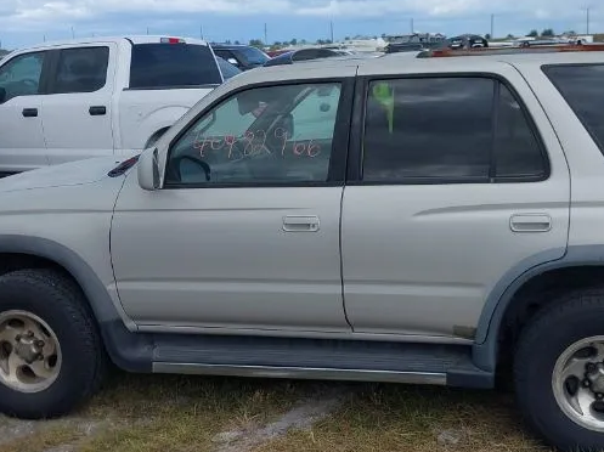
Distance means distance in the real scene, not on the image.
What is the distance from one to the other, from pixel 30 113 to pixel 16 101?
259 mm

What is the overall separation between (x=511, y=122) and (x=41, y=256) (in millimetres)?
2345

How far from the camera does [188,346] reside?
4147 mm

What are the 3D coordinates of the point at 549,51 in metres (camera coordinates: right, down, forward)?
(1.16, -0.82, 3.82)

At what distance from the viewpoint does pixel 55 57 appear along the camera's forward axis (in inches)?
361

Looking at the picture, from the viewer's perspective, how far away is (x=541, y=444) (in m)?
3.75

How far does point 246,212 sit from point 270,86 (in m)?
0.63

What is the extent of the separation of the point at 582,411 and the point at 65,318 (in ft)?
8.01

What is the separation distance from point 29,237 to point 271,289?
4.05 ft

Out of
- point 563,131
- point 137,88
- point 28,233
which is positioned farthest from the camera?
point 137,88

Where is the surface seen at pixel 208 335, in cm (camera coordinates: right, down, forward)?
(-45, 54, 417)

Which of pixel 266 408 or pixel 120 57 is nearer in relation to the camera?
pixel 266 408

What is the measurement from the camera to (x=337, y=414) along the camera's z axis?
166 inches

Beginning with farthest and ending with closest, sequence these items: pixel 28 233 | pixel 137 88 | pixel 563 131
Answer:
pixel 137 88 > pixel 28 233 > pixel 563 131

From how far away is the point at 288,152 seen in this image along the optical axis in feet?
12.9

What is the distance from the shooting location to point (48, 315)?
4.17m

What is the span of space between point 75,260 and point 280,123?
3.86 ft

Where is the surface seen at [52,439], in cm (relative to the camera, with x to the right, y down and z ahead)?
(-118, 101, 415)

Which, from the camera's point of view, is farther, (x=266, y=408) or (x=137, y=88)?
(x=137, y=88)

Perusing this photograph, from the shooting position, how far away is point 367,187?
3.72 meters

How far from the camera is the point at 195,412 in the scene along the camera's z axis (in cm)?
433

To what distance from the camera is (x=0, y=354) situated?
439 centimetres
